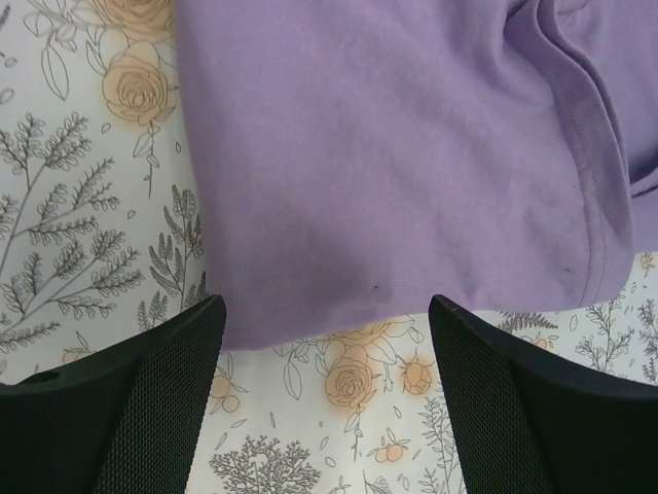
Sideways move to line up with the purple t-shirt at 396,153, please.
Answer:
3.3 centimetres to the right.
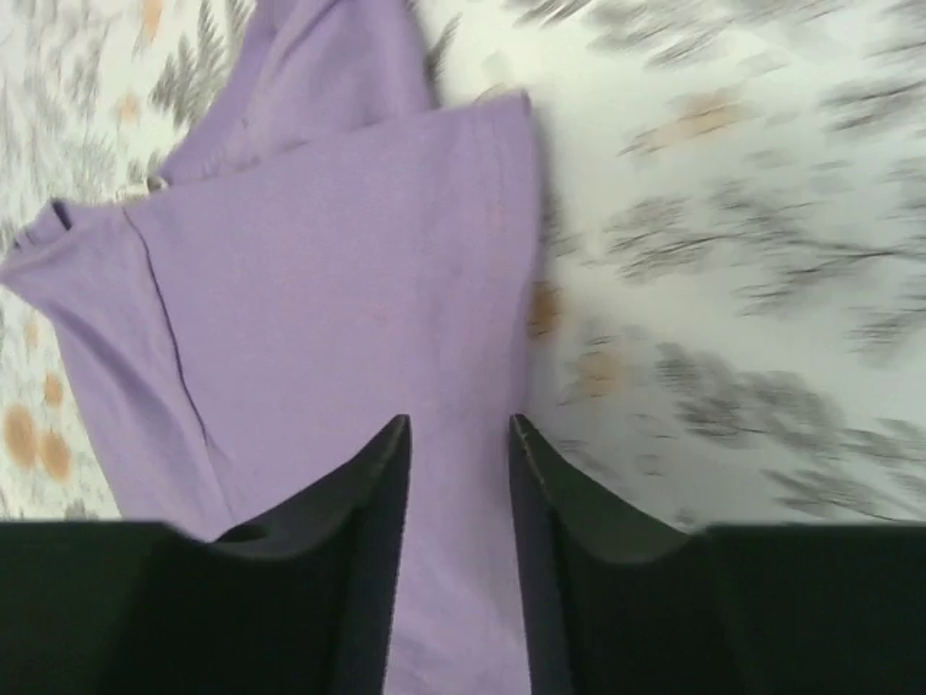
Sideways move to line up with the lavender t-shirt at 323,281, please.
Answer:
5.3 centimetres to the left.
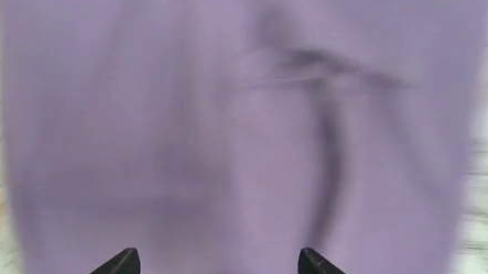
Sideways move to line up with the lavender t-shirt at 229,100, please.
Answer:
0.5 centimetres to the right.
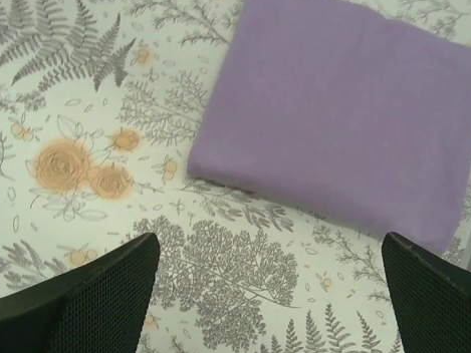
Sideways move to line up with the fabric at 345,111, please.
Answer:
6.7 centimetres to the right.
